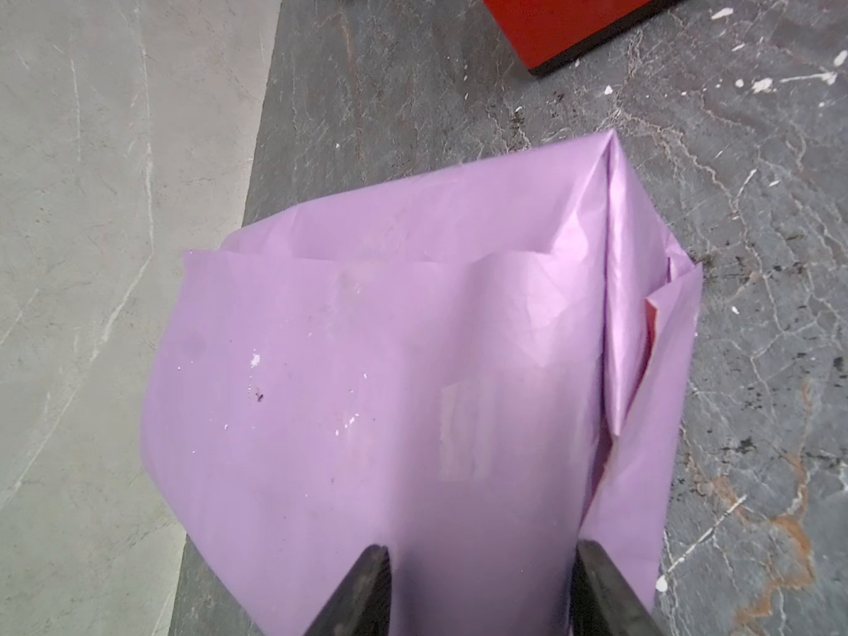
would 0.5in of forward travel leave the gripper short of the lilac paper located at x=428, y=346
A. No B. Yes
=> B. Yes
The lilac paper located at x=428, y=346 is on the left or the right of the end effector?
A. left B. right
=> A. left
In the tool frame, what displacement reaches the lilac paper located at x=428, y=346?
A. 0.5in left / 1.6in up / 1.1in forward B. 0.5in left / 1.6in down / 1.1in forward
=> A. 0.5in left / 1.6in up / 1.1in forward
